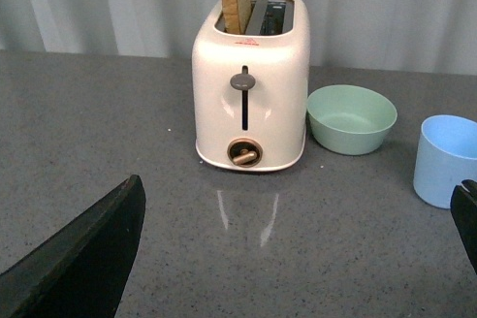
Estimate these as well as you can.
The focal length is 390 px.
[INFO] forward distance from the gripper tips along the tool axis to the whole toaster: 26 centimetres
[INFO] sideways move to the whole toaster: 2 centimetres left
